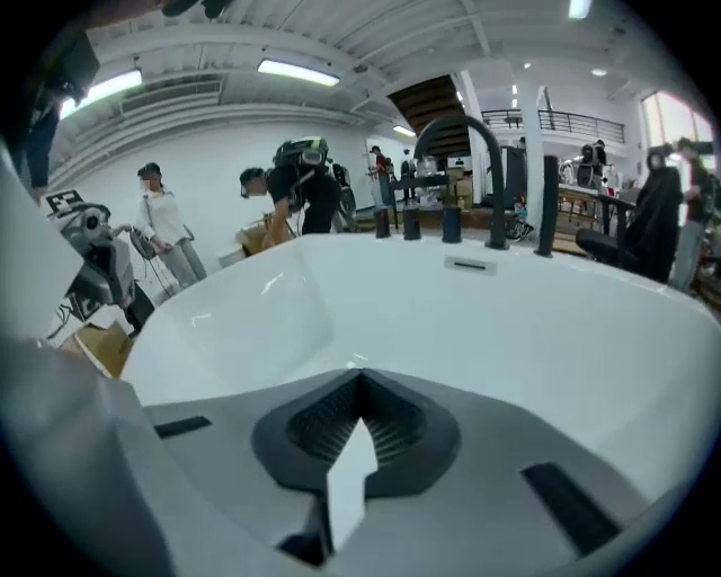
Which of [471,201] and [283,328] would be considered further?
[471,201]

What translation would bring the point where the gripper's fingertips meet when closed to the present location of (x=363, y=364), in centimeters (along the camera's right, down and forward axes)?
(1.8, 24.3, 49.5)

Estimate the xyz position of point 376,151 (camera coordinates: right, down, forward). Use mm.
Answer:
(368, -3006, 3236)

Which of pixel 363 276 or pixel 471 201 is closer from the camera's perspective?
pixel 363 276

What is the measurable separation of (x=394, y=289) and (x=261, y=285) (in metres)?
0.489

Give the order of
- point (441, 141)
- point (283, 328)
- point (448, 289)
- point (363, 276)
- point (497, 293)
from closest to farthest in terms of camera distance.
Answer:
point (497, 293) < point (448, 289) < point (363, 276) < point (283, 328) < point (441, 141)

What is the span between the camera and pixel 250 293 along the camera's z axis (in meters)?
0.563

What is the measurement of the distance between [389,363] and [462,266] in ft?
1.249

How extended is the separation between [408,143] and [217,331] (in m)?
6.153

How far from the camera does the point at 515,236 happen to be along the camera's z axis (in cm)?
155.4

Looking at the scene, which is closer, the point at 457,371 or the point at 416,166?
the point at 457,371

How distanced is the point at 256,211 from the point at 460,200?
124.27 inches

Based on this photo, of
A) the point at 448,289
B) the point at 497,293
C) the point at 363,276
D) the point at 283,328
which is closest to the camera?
the point at 497,293

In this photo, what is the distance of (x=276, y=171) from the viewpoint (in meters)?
1.093

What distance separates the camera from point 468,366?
0.324 meters

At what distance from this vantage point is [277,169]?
1091 mm

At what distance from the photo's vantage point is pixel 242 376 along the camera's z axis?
512 millimetres

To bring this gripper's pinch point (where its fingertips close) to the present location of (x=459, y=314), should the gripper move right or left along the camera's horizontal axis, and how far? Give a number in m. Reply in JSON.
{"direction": "right", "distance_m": 0.211}

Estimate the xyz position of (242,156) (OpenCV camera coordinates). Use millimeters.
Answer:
(-1805, -1987, 1922)

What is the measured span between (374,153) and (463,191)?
230.1cm

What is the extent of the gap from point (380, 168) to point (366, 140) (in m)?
0.865

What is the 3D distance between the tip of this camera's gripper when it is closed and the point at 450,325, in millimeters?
311

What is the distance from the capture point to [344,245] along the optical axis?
0.517 meters

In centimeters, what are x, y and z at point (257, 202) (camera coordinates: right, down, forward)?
(-164.0, -132.6, 231.4)

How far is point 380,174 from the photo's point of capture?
3466 mm

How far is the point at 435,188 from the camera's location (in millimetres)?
2412

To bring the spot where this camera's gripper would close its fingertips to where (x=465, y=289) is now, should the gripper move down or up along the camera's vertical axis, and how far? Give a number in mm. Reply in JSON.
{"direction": "up", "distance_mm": 46}
